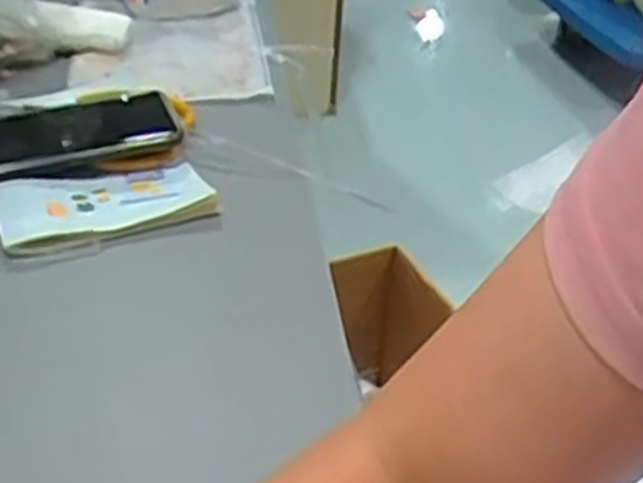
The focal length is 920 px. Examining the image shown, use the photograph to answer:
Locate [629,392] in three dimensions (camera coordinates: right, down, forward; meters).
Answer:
(0.085, 0.042, 0.255)

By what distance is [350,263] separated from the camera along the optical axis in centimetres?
117.0

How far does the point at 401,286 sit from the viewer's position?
4.241 feet

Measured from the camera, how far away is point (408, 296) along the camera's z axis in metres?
1.321

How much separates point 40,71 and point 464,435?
0.603 metres

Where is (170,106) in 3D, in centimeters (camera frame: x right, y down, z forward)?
(-12.0, -10.7, 73.2)

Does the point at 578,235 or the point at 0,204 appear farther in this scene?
the point at 0,204

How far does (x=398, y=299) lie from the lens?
129.8 cm

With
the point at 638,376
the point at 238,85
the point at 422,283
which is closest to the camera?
the point at 638,376

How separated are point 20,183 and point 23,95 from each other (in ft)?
0.442

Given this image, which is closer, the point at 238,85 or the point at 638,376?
the point at 638,376

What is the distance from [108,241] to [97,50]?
10.95 inches

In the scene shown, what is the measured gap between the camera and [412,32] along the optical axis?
9.222 ft

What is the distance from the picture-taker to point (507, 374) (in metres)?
0.271

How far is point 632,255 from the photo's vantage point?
0.806ft

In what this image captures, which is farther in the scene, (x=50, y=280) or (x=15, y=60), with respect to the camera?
(x=15, y=60)

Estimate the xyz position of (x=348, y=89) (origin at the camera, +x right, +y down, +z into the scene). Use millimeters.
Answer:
(67, -377, 2275)

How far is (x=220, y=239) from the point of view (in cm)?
60.7

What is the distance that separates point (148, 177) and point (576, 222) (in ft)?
1.364

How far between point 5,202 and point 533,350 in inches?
17.39

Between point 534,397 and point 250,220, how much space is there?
38.4 cm

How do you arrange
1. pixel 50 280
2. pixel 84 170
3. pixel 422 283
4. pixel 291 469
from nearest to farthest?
pixel 291 469, pixel 50 280, pixel 84 170, pixel 422 283

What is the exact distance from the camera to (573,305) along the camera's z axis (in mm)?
258
